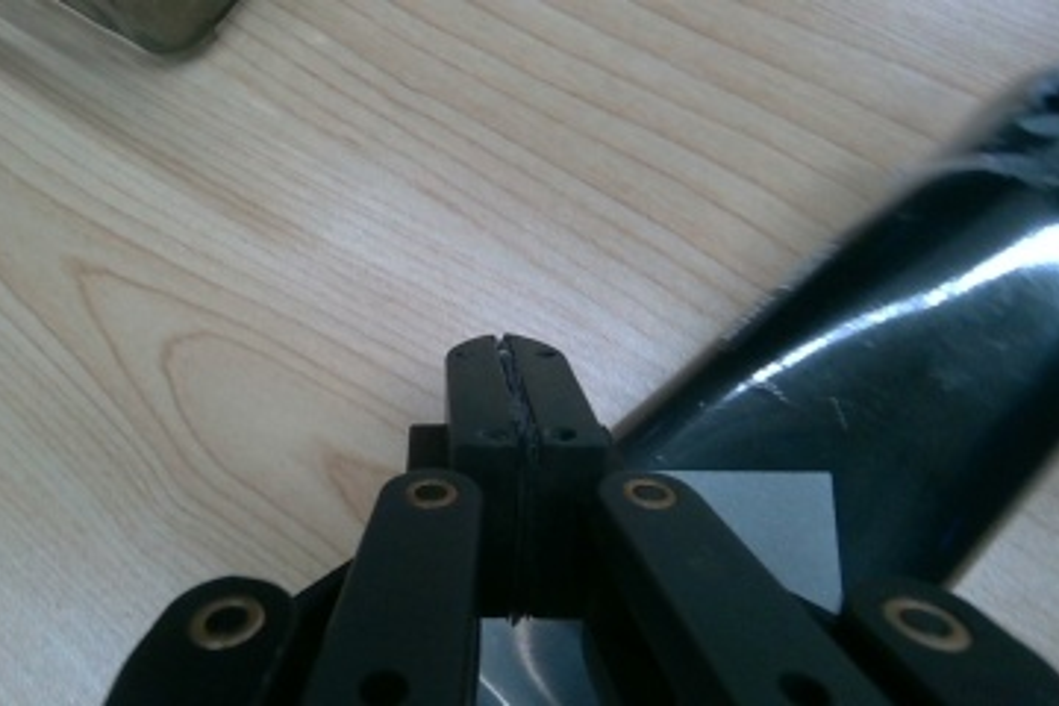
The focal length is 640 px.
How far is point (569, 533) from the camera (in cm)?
7.7
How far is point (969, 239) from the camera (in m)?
0.095
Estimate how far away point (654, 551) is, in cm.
6.1
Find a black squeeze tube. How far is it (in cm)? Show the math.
Position in the image: (951, 416)
Edges: (836, 250), (1031, 478)
Apparent size = sqrt((1031 - 836)^2 + (478 - 250)^2) = 300 px
Physical size: about 4.2 cm
Distance = focal length * physical size / apparent size = 640 * 4.2 / 300 = 9.0 cm
